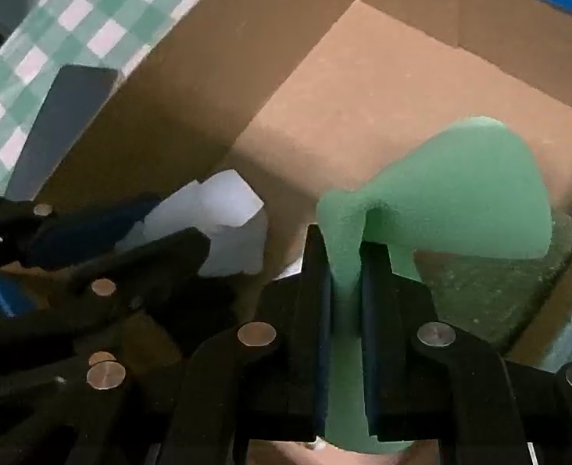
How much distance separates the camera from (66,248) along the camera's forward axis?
6.07 inches

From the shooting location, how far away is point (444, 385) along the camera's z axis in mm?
74

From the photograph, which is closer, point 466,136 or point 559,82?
point 466,136

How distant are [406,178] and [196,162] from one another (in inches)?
8.26

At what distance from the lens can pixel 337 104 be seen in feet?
1.034

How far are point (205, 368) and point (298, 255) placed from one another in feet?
0.720

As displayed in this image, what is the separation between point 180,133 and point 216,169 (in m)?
0.050

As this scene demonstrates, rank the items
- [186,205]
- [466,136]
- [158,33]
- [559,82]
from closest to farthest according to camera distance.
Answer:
[466,136] → [186,205] → [559,82] → [158,33]

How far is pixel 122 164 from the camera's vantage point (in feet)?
0.869

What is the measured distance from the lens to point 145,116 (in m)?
0.257

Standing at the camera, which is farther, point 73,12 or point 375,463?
point 73,12

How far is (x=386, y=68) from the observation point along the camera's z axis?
311 millimetres

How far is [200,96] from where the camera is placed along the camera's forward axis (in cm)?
27.9

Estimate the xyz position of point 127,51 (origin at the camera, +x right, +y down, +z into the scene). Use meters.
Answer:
(-0.146, -0.155, 0.396)

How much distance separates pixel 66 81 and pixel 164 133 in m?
0.194

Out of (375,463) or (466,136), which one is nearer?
(466,136)

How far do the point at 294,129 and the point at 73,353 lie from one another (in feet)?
0.779

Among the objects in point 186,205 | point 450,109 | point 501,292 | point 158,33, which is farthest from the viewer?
point 158,33

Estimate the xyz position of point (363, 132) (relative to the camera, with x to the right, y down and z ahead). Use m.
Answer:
(0.050, -0.064, 0.305)

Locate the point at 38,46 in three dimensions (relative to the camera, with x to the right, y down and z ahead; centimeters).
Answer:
(-25.8, -17.2, 41.8)

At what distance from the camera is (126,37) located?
15.73 inches

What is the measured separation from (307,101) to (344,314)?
9.50 inches

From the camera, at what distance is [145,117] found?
25.7cm
